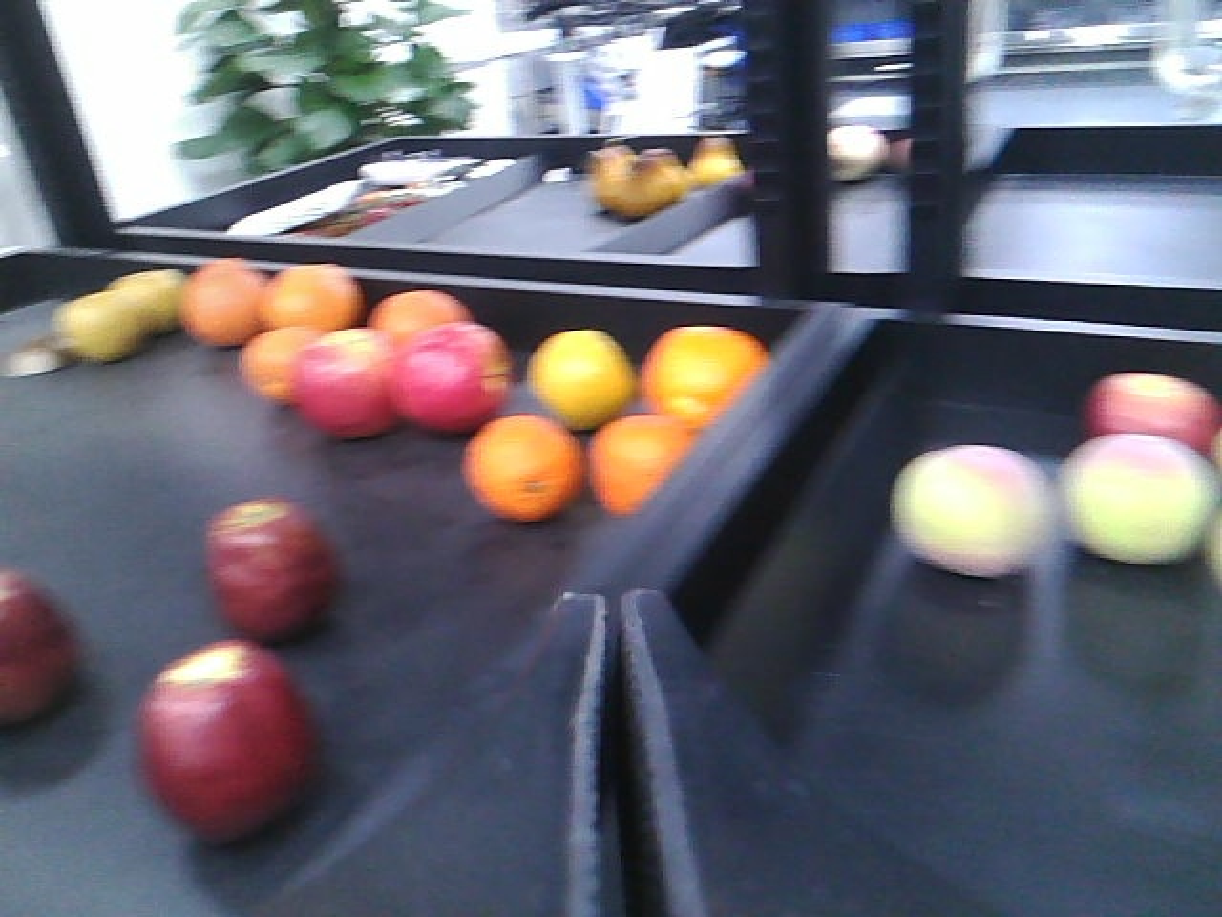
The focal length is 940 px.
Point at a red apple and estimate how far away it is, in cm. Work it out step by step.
Position in the image: (226, 734)
Edge pixels: (178, 659), (270, 820)
Size in pixels = sqrt((270 - 178)^2 + (820 - 659)^2) = 185 px
Real size: about 8.4 cm
Distance = focal length * real size / size in pixels = 940 * 8.4 / 185 = 42.7 cm
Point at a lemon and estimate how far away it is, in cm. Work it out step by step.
Position in the image: (583, 377)
Edge pixels: (549, 410), (616, 342)
Size in pixels = sqrt((616 - 549)^2 + (410 - 342)^2) = 95 px
Real size: about 8.0 cm
Distance = focal length * real size / size in pixels = 940 * 8.0 / 95 = 79.2 cm
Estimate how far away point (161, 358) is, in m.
1.084
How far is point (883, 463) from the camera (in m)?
0.711
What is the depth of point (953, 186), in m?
0.762
